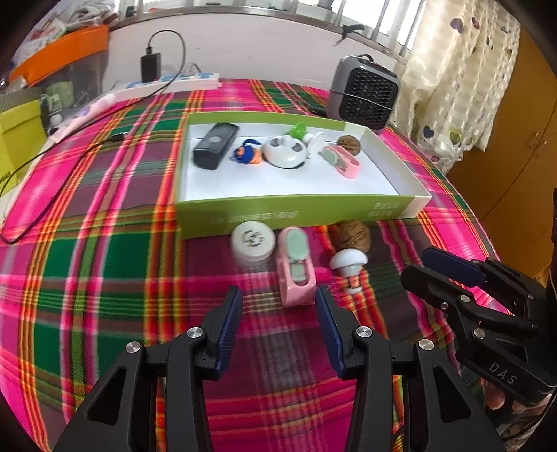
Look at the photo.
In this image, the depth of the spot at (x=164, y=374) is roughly 0.06 m.
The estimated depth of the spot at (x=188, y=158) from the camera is 0.19 m.
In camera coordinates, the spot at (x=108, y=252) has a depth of 0.12 m.
